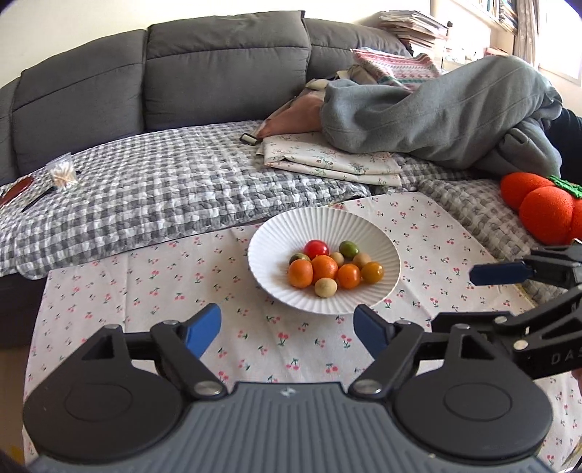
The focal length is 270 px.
est. distance the white ribbed plate near (276, 248) to the grey sofa near (218, 73)	70cm
est. distance the spot at (476, 344) to the fruits near (330, 266)	29cm
est. distance the checked blanket near (163, 189) to the spot at (359, 297)	39cm
est. distance the spot at (334, 47) to the cherry-print cloth near (145, 277)	104cm
est. distance the spot at (137, 415) to the spot at (232, 152)	62cm
est. distance the spot at (370, 165) to the spot at (360, 234)	23cm
